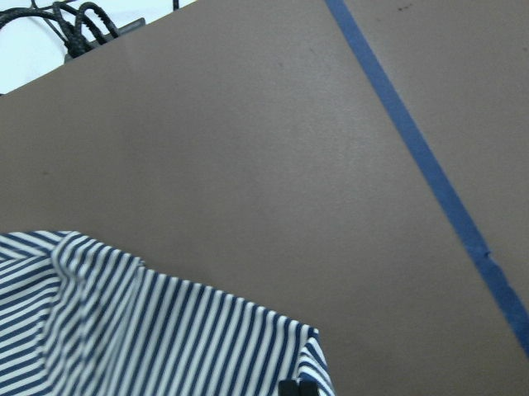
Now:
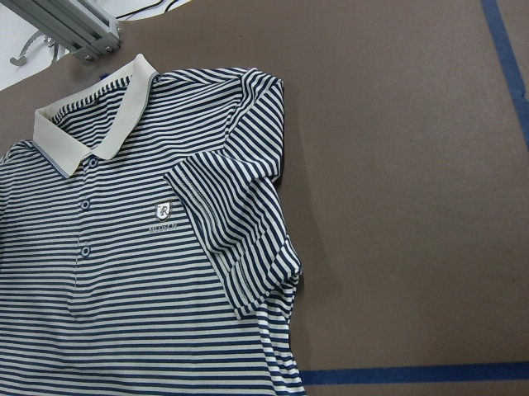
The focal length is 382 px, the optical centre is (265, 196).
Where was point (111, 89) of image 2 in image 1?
out of view
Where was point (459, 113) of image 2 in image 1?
[405, 288]
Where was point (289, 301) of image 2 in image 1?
out of view
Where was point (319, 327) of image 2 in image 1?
out of view
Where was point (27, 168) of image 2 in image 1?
out of view
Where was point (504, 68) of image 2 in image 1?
[447, 211]
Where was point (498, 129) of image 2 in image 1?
[467, 312]
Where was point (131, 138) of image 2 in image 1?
out of view
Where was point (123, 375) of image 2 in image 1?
out of view
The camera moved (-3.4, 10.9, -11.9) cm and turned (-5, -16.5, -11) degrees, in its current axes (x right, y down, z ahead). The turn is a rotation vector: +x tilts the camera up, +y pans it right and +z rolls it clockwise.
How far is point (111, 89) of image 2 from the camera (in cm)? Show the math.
In image 1: out of view, so can't triangulate
Estimated depth ~ 43.8 cm
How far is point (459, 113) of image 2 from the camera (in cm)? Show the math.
In image 1: (405, 288)
Lens distortion: small
Corrected for the turn = (405, 288) rotated by (5, 16.5, 11) degrees = (522, 305)
Shift in y = 305 - 113 = 192 px
Pixels from centre = 305 - 196 = 109 px
Depth = (focal length * move down - pixels from centre * move ahead) / shift = (382 * 10.9 - 109 * (-11.9)) / 192 = (4163.8 - (-1297.1)) / 192 = 5460.9 / 192 = 28.4 cm
